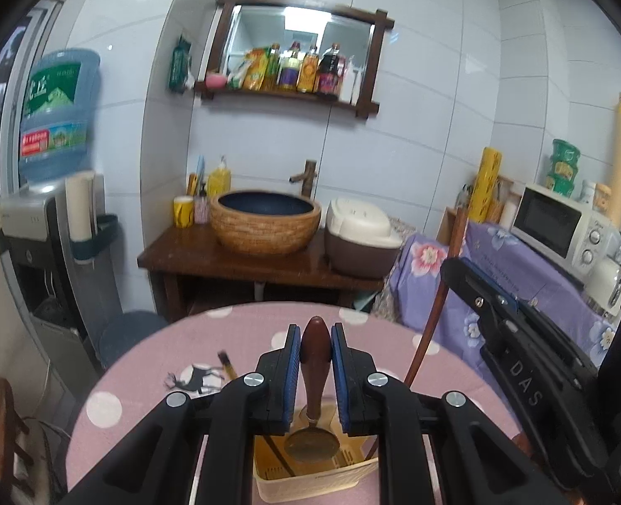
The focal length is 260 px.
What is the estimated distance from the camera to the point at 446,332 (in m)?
0.746

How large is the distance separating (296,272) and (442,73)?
116.1cm

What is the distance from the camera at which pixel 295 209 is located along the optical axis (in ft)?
3.232

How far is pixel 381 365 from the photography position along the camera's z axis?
1.482ft

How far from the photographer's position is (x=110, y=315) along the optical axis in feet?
2.342

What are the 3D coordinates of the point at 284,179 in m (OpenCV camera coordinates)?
(-0.112, -0.319, 1.074)

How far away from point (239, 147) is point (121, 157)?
51.5 cm

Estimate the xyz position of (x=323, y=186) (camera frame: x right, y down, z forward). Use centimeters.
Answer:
(5.6, -29.4, 110.5)

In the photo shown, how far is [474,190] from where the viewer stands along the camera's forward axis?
989 mm

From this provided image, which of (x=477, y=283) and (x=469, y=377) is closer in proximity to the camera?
(x=477, y=283)

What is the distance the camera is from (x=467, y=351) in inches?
30.28

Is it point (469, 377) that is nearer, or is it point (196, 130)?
point (469, 377)

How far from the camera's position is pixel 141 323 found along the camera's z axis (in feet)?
2.427

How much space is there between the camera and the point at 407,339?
532mm

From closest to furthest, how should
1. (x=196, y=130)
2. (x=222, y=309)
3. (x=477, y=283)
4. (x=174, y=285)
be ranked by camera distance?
(x=477, y=283)
(x=222, y=309)
(x=174, y=285)
(x=196, y=130)

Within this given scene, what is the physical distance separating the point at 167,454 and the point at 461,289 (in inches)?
5.82

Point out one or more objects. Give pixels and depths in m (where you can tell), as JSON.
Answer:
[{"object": "microwave", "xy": [560, 228]}, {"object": "water dispenser", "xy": [54, 162]}, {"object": "cream plastic utensil holder", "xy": [315, 478], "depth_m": 0.146}, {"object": "spoon", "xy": [314, 362], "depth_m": 0.112}, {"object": "basin", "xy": [266, 224], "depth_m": 0.703}, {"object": "rice cooker", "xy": [361, 241], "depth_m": 0.684}]

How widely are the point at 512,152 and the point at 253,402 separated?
1418 millimetres
